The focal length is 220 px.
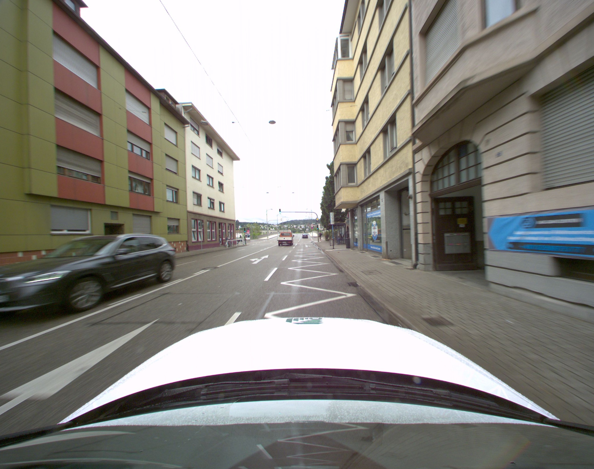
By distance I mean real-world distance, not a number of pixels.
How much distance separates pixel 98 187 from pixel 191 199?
12.0m

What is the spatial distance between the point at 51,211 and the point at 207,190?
752 inches

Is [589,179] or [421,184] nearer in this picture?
[589,179]

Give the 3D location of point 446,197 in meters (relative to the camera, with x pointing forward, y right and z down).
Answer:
(7.63, 4.97, -1.22)

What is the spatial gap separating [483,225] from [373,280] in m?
3.14

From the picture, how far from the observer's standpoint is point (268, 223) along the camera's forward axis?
67.5 metres

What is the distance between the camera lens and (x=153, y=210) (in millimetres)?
18519

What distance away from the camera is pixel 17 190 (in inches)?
391

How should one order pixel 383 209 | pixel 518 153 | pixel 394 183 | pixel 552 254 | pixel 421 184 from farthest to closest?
pixel 383 209, pixel 394 183, pixel 421 184, pixel 518 153, pixel 552 254

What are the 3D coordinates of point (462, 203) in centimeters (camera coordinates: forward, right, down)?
(777, 564, -104)

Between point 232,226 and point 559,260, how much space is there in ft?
132

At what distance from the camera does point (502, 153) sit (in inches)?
178

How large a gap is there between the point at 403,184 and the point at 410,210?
1.72 m

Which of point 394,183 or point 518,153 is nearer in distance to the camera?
point 518,153

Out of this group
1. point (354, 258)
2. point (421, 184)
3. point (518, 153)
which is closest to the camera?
point (518, 153)

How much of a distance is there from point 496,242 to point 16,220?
17.6 meters

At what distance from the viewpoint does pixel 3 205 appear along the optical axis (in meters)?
9.50

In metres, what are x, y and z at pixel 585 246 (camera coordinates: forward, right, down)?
(3.22, 4.12, 0.20)

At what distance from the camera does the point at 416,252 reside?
8225 millimetres

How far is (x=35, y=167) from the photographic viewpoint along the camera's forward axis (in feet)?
34.2

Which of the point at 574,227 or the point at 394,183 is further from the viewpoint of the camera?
the point at 394,183

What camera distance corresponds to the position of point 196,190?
26.7 m

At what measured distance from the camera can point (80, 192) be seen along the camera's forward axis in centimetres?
1248
